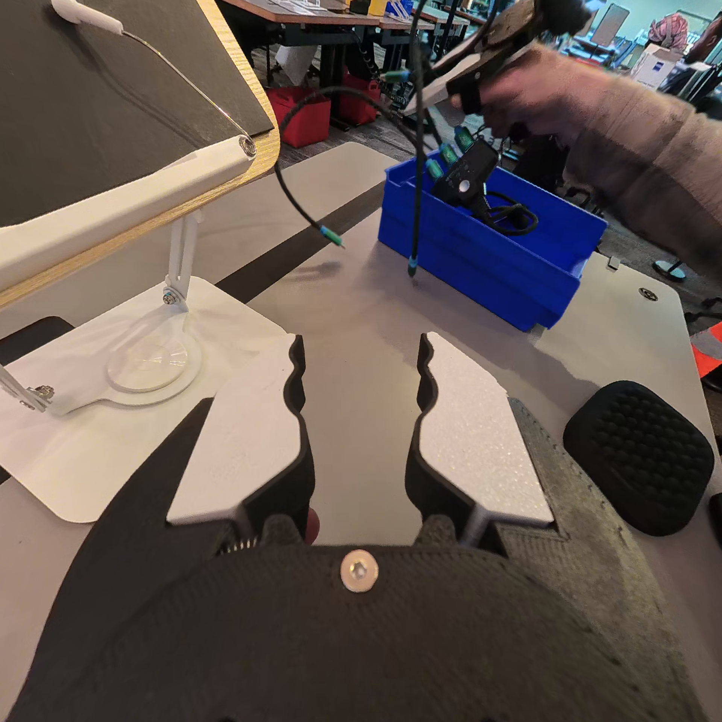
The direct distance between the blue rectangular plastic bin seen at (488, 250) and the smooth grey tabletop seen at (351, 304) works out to 18.3cm.
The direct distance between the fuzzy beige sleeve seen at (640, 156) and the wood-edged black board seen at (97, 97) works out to 46.7cm.
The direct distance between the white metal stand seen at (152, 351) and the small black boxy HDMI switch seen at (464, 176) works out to 40.5cm.
